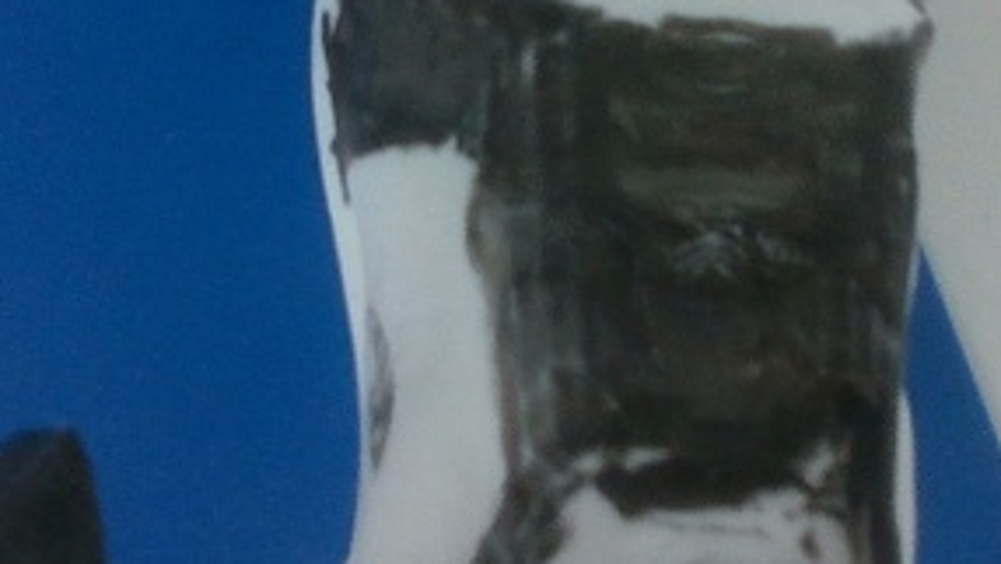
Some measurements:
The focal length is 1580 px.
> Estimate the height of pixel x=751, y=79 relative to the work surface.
4.9 cm
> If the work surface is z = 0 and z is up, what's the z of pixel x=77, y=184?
0.0 cm
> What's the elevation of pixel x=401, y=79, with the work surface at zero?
4.0 cm
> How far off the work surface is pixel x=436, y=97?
4.3 cm
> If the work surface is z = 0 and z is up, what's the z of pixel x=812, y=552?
6.6 cm
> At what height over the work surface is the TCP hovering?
4.9 cm
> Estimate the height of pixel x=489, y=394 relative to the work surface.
5.5 cm
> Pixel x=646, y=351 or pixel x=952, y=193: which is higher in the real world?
Pixel x=646, y=351
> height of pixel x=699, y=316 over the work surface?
5.7 cm
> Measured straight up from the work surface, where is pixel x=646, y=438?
6.1 cm
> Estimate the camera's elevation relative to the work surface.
15.8 cm
